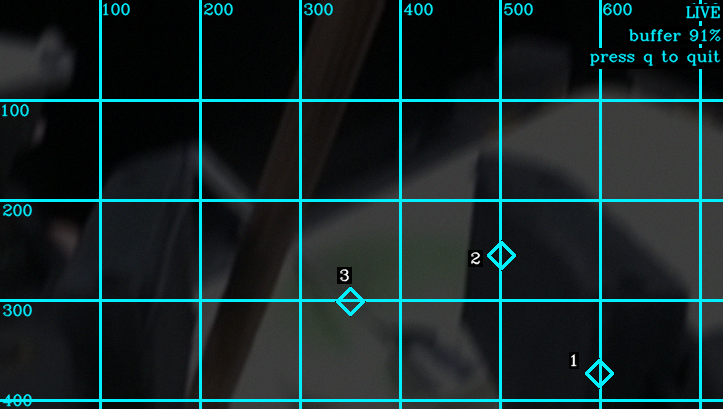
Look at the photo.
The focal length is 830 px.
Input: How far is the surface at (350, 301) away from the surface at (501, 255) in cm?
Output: about 31.8 cm
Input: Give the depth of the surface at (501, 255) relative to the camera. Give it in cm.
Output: about 9.6 cm
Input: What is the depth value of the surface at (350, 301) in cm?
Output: about 41.1 cm
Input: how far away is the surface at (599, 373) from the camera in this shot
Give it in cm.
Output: about 7.6 cm
